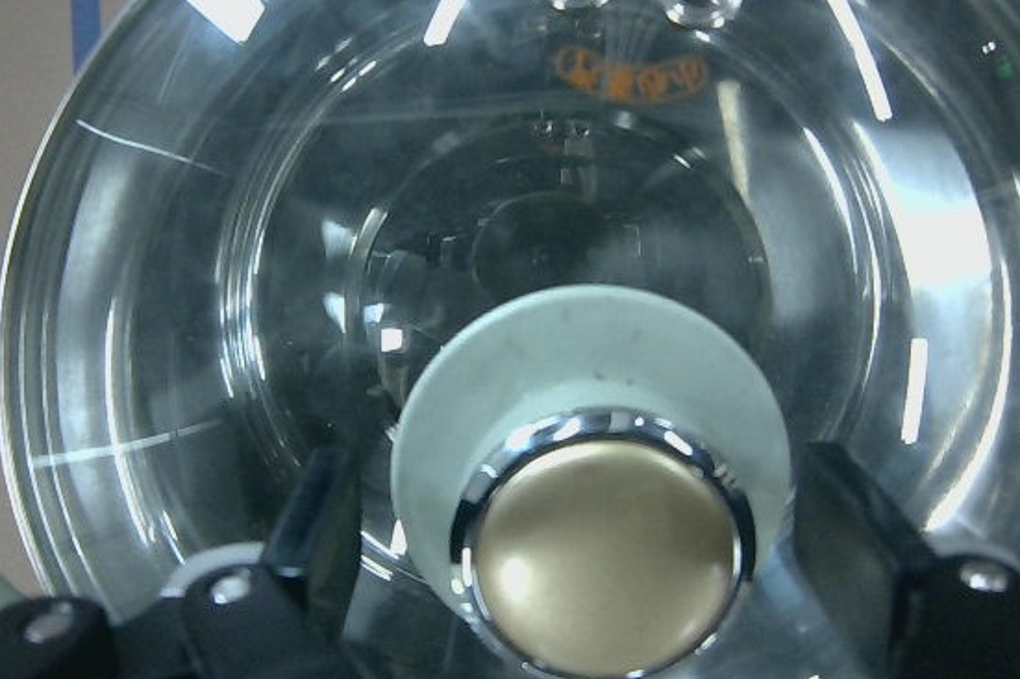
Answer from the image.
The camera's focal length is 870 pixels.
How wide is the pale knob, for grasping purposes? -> 37 millimetres
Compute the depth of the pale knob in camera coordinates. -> 120 millimetres
